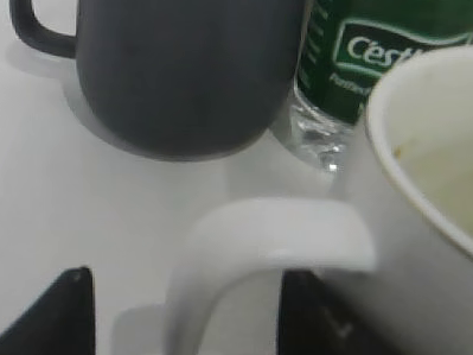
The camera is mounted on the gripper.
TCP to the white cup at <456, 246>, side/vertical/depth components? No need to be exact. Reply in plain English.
Looks like 37 mm right, 31 mm up and 29 mm back.

